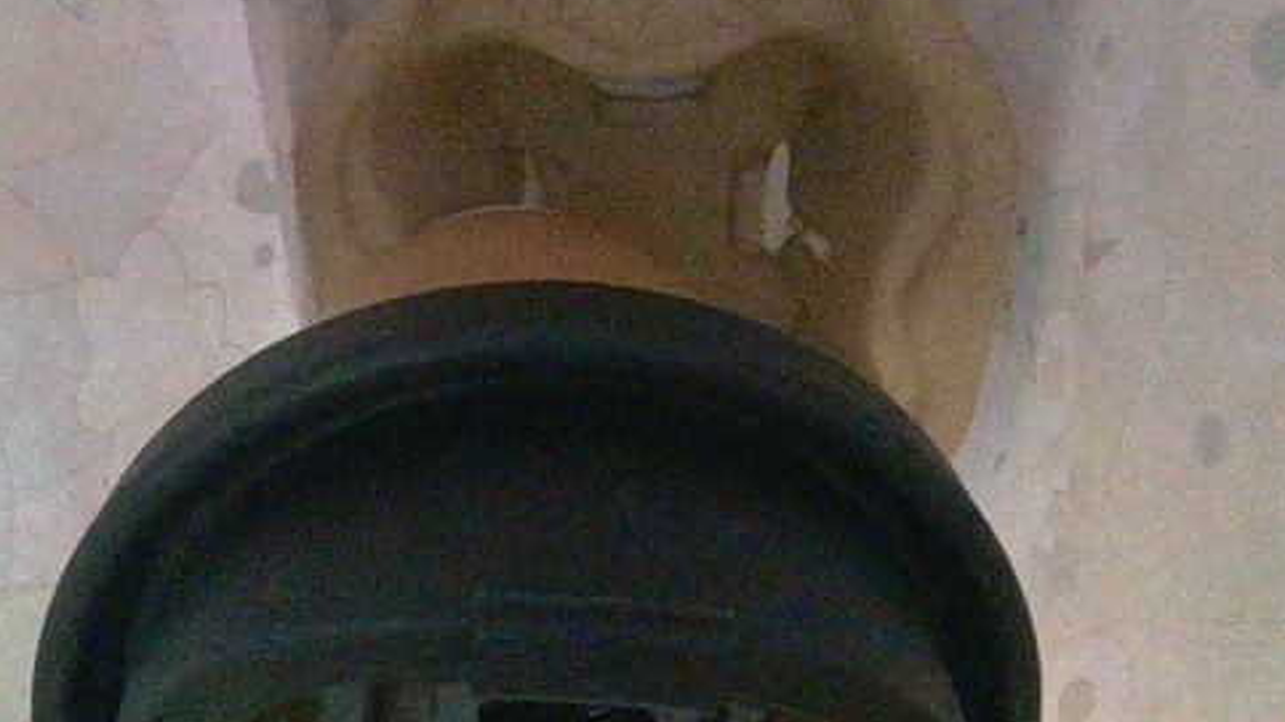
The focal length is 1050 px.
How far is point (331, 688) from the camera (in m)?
0.068
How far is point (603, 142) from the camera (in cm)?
15.9
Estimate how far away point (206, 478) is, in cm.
7.6
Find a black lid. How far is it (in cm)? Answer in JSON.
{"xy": [542, 654], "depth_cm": 6.2}
